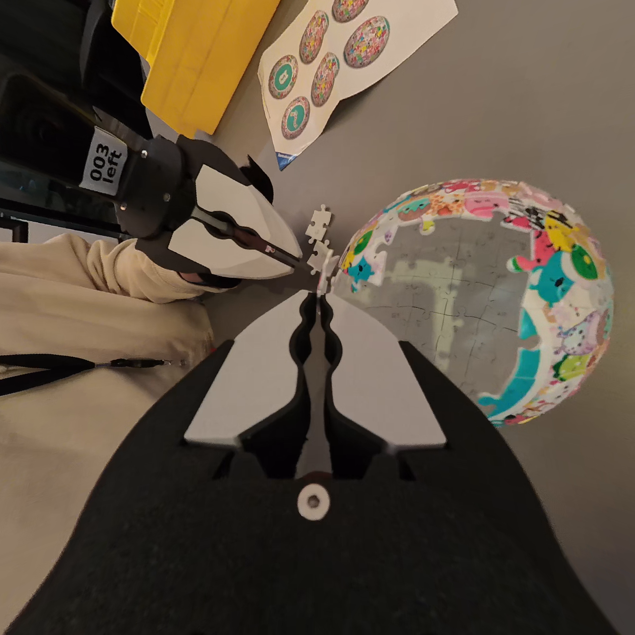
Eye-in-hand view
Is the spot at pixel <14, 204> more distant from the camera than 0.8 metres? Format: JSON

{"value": true}

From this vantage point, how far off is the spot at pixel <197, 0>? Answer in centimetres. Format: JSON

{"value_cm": 28.9}

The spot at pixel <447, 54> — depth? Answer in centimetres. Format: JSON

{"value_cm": 21.3}

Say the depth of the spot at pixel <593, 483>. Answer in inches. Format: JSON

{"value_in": 6.4}

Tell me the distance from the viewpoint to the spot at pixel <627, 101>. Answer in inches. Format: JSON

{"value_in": 6.1}

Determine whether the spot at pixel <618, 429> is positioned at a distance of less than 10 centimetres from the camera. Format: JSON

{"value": false}

